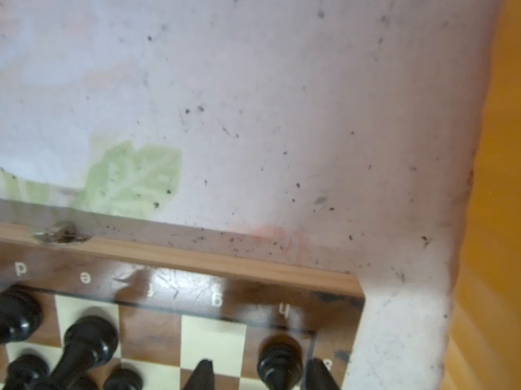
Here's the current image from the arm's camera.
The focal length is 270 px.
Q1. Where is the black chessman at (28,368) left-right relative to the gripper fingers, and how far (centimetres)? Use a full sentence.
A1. Relative to the jaws, the side-to-side position of the black chessman at (28,368) is 9.7 cm to the left.

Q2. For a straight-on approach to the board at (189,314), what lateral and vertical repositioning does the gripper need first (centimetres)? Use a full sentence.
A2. To center the board on the tool axis, the gripper moves 2.6 cm to the left and 0.8 cm up.

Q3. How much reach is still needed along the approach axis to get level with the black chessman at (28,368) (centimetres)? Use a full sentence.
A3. The fingertips would draw level with the black chessman at (28,368) after a forward move of 1.6 cm.

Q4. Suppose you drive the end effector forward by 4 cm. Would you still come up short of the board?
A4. no

